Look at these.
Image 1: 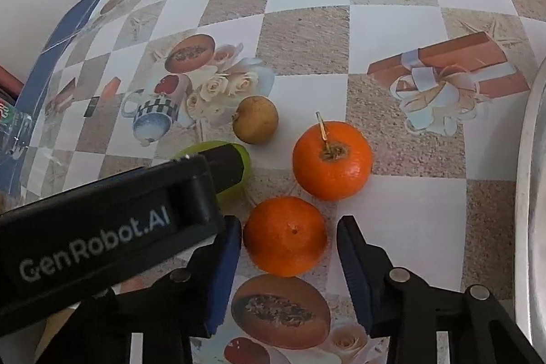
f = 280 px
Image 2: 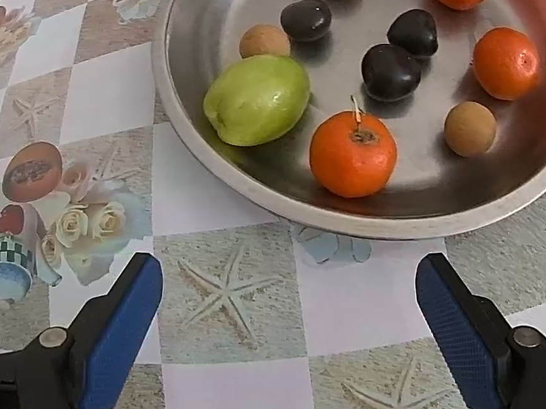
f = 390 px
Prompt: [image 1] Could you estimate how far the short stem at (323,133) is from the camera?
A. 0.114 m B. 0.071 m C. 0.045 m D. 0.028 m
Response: A

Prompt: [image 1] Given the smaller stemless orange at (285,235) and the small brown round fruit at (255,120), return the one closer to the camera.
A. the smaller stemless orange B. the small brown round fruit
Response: A

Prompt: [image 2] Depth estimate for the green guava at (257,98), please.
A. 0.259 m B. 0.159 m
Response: B

